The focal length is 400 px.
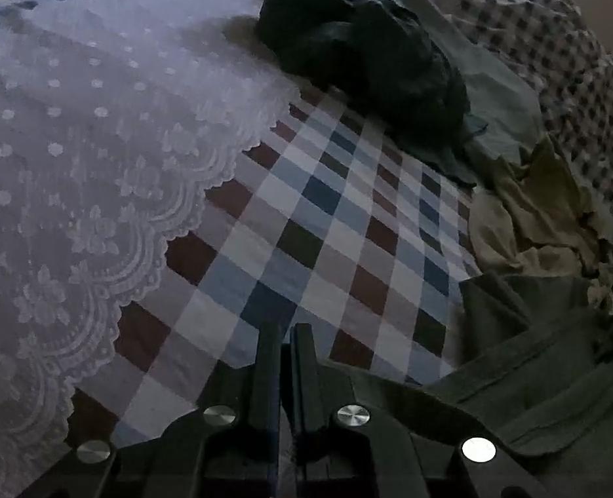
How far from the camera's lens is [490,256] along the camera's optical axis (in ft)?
1.158

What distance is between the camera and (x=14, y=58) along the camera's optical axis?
204mm

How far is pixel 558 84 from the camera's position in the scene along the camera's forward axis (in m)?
0.750

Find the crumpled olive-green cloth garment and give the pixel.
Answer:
[544,367]

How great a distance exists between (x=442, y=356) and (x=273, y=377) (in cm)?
17.6

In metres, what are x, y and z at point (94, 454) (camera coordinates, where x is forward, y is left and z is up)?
(0.064, 0.041, -0.041)

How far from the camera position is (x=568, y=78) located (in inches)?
29.78

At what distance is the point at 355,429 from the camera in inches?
2.93

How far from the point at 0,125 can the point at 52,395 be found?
154 mm

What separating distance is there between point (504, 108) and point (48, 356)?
2.133ft

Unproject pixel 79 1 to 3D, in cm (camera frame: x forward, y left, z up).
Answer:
(28.7, 21.4, 23.6)

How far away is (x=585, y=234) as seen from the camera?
480mm

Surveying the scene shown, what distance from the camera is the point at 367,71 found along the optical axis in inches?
15.33

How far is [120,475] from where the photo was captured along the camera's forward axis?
6.3 centimetres

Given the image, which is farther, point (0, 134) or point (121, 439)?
point (0, 134)

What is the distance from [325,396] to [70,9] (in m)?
0.374

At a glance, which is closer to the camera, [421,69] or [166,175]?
[166,175]

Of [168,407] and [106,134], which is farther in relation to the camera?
[106,134]
